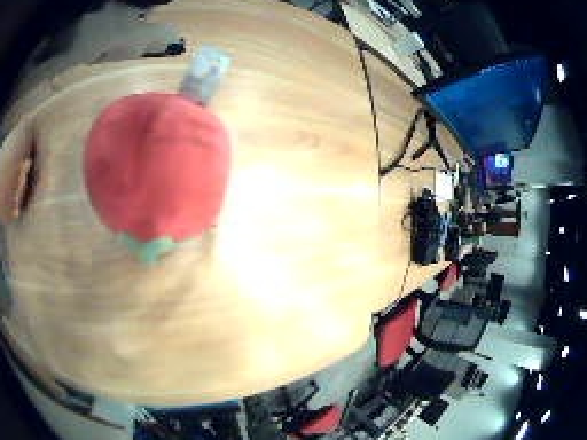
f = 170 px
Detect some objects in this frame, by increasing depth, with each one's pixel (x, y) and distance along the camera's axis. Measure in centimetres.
1. black electronic device: [425, 214]; 38.5 cm
2. red chair: [395, 331]; 85.9 cm

